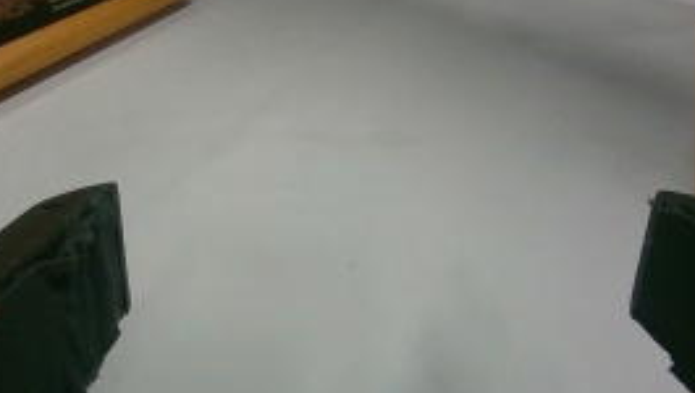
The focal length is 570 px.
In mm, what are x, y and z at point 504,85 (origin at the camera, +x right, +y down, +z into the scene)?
(81, -58, 297)

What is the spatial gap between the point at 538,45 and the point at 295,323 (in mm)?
244

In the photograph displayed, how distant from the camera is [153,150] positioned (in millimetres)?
221

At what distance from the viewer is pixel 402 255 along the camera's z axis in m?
0.199

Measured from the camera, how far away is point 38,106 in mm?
232

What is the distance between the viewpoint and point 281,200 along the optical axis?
211mm

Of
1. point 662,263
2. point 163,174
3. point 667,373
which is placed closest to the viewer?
point 662,263

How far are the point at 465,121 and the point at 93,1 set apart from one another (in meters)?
0.182

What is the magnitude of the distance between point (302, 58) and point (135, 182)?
4.65 inches

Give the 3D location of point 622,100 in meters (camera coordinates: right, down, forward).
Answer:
(0.144, -0.050, 0.302)

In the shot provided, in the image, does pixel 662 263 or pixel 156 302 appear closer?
pixel 662 263

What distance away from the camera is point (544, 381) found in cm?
16.9

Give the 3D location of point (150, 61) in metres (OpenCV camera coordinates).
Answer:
(-0.094, -0.065, 0.269)

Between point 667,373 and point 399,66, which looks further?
point 399,66

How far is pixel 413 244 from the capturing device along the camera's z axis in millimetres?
203

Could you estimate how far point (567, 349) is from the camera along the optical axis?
0.585 ft

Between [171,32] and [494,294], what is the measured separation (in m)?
0.210

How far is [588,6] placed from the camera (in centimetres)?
39.3

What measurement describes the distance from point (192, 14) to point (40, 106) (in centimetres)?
10.9

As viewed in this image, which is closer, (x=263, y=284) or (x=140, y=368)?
(x=140, y=368)

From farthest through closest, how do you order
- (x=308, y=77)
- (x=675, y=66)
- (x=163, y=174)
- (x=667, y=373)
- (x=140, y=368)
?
(x=675, y=66) > (x=308, y=77) > (x=163, y=174) > (x=667, y=373) > (x=140, y=368)

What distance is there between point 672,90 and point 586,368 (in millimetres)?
210

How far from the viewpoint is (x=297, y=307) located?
0.176m
